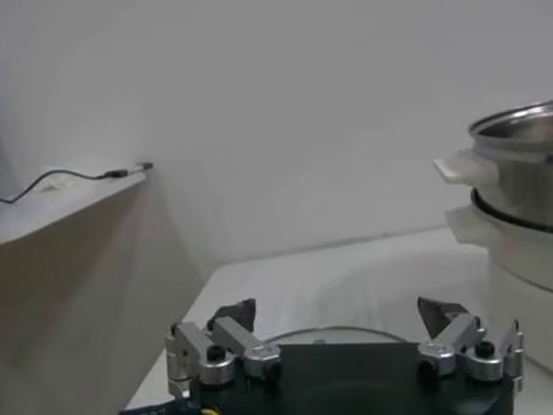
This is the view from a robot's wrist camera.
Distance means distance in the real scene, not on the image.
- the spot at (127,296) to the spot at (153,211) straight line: 199 millimeters
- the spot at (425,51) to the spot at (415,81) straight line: 51 millimeters
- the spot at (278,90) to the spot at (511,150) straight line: 460 millimeters
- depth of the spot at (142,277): 848 millimeters
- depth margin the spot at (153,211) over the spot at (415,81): 136 millimeters
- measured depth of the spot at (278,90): 704 millimeters
